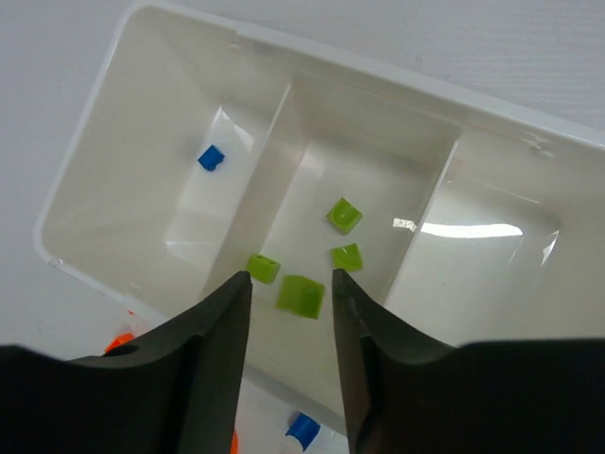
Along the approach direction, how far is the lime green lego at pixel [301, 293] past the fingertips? 4.5 cm
